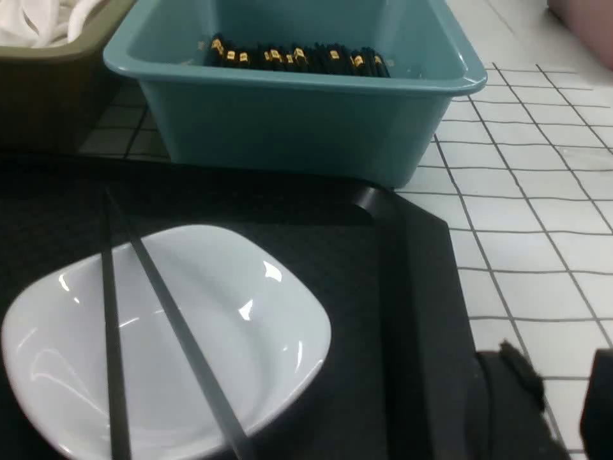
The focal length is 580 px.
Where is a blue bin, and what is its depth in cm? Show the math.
Position in the image: (337, 125)
Edge pixels: (144, 93), (470, 93)
Apparent span = 470 − 144 = 326 px
Real span ≈ 19.3 cm
Distance = focal length × real span ÷ apparent span = 580 × 19.3 ÷ 326 = 34.3 cm
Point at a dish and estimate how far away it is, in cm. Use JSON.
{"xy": [246, 302], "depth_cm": 28.7}
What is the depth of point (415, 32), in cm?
49.6
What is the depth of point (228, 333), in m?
0.280
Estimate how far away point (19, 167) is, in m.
0.388
